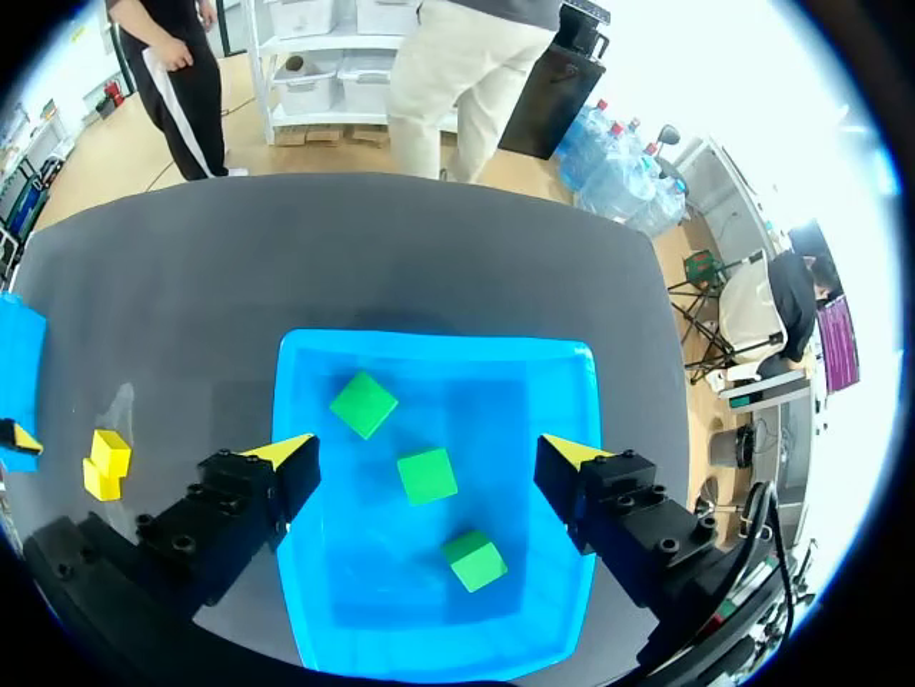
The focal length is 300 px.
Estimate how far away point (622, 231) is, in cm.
30.1
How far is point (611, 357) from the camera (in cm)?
24.6
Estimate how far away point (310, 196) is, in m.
0.237
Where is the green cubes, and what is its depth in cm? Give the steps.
Location: (365, 405)
Edge pixels: (345, 387), (383, 422)
Span in the image = √((383 − 345)² + (422 − 387)²) = 52 px
Actual span ≈ 3.0 cm
Distance from the camera = focal length × actual span / span in the image = 300 × 3.0 / 52 = 17.3 cm
